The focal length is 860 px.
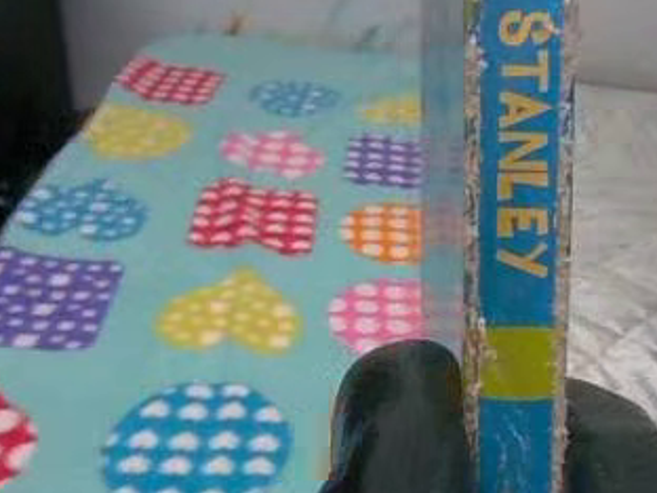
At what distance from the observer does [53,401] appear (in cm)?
64.6

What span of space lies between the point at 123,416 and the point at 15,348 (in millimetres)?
122

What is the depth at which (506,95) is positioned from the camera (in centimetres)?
6.8

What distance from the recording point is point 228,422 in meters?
0.631

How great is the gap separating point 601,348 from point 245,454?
1.073 ft

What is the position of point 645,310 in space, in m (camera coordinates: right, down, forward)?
(0.300, 0.060, 0.780)

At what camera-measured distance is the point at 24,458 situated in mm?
595

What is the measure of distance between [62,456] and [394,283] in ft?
1.111

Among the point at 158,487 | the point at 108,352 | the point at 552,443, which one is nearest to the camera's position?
the point at 552,443

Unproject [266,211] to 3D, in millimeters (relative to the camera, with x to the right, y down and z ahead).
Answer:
(-61, -33, 905)

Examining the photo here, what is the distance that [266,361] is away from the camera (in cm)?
69.5

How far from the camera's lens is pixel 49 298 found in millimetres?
760

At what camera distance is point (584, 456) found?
69 mm

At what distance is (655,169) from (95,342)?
2.402ft

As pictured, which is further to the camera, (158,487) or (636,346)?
(636,346)

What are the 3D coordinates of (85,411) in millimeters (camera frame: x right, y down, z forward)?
(-174, 121, 637)

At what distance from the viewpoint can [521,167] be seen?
0.221ft

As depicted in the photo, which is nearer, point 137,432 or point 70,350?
point 137,432

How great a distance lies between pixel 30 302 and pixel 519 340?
2.414ft

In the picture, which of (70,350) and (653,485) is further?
(70,350)

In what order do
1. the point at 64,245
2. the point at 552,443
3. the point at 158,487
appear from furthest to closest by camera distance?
the point at 64,245
the point at 158,487
the point at 552,443

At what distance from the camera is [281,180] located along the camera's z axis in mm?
966

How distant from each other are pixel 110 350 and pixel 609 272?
1.574ft
